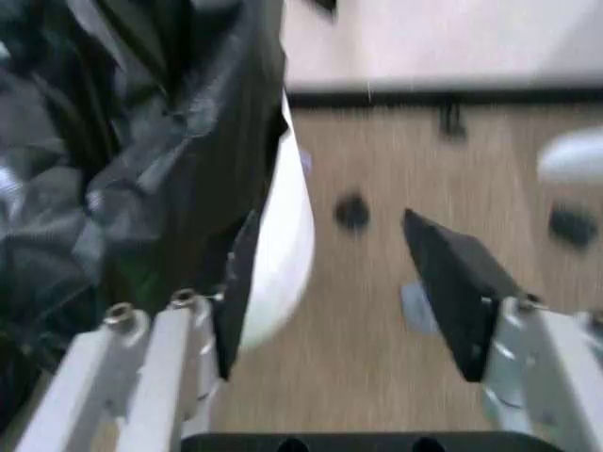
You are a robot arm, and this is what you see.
### What's the distance from my viewpoint to the spot at (341, 201)?
around 56.7 cm

### Is the spot at (571, 70) nearer the camera than the spot at (378, 380), or is it the reverse?
the spot at (378, 380)

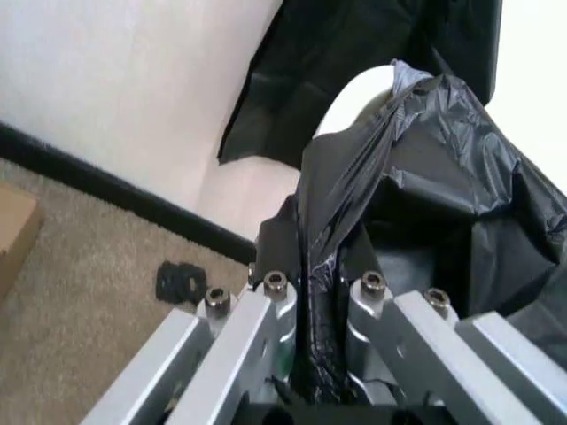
### What's the distance from my viewpoint to the spot at (223, 361)?
around 6.3 cm

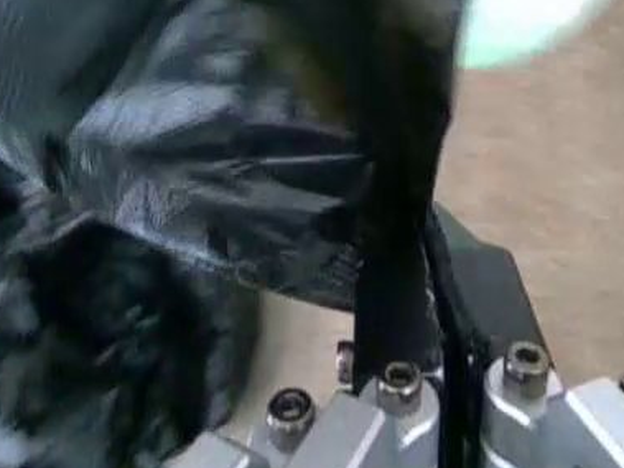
### What's the distance from my viewpoint to the spot at (514, 106)?
around 45.3 cm

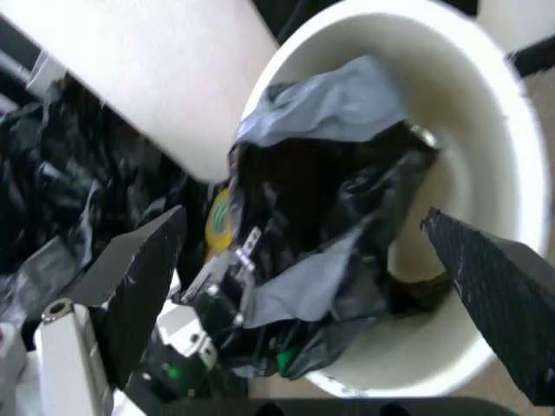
### What's the distance from my viewpoint to the spot at (162, 60)?
around 56.6 cm

